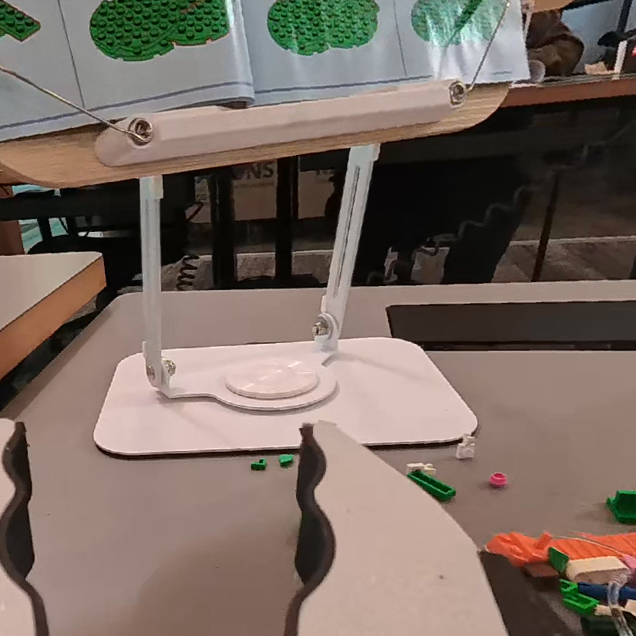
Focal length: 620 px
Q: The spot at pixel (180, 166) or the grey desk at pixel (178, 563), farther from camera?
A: The spot at pixel (180, 166)
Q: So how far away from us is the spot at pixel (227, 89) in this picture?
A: About 325 mm
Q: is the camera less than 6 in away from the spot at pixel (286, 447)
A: No
